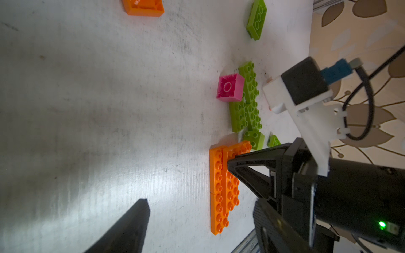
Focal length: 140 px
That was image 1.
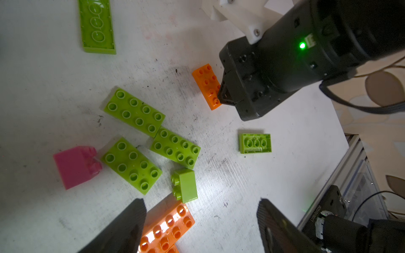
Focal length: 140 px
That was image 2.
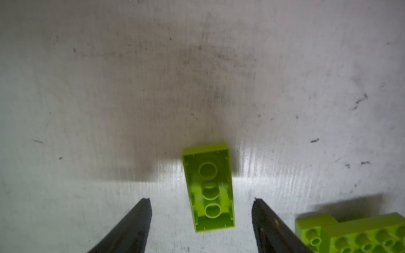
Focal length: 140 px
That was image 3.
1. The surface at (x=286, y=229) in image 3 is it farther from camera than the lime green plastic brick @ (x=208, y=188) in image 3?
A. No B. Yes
A.
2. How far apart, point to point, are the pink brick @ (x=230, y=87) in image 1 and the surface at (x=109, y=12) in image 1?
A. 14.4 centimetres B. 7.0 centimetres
A.
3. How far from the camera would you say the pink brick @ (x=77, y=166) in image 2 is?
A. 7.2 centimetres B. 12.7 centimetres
B.
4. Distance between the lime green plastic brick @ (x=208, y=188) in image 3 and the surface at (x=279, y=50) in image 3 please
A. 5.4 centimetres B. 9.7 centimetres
B.
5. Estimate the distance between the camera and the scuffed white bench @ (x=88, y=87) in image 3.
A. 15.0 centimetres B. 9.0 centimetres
B.
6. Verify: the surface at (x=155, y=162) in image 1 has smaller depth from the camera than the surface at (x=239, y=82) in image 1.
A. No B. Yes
B.
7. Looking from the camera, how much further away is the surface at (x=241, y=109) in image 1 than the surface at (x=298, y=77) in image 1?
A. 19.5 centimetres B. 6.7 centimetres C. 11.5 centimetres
C.
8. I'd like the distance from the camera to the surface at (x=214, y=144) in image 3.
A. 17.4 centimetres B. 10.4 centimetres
B.
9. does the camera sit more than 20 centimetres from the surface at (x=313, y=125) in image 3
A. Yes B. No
B.
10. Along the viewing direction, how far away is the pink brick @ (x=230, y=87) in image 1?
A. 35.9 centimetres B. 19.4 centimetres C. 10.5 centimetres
B.
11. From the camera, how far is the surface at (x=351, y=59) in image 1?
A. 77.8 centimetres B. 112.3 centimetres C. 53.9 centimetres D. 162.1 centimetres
C.
